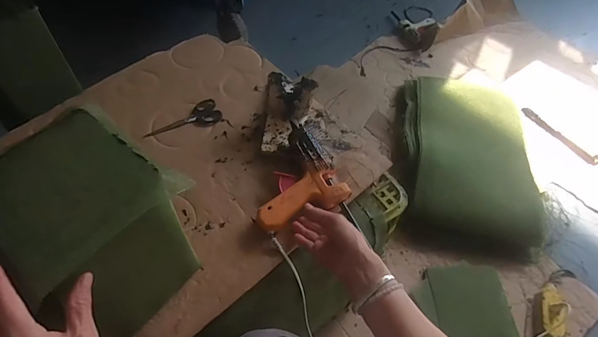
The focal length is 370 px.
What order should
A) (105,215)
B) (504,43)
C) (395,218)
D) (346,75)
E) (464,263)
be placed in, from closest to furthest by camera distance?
(105,215) → (395,218) → (464,263) → (346,75) → (504,43)

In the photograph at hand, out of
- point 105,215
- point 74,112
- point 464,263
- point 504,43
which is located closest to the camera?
point 105,215

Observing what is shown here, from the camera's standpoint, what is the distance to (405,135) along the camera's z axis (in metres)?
1.091

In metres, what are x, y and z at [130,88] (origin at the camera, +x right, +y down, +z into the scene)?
(-0.361, -0.171, 0.782)

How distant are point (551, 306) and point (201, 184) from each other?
83.1cm

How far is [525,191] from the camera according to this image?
96.5cm

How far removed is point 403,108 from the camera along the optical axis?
1.181 meters

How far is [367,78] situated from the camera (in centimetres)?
133.3

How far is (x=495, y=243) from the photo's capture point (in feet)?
3.104

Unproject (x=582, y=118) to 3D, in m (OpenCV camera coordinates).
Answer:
(0.985, -0.174, 1.268)

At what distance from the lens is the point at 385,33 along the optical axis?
1.514m

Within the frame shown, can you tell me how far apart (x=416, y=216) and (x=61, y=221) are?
32.70 inches

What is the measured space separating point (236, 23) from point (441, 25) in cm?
78.0

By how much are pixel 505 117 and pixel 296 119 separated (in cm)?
78.3

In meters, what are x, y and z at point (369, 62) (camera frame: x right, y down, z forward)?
(0.267, -0.401, 1.380)

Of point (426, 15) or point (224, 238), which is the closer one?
point (224, 238)

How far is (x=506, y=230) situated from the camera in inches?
37.35

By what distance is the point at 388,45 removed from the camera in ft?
4.804

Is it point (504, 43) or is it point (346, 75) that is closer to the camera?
point (346, 75)

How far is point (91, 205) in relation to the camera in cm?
34.8

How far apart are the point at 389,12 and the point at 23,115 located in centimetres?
141.2

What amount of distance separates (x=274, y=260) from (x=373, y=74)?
97.2 cm

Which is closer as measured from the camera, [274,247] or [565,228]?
[274,247]
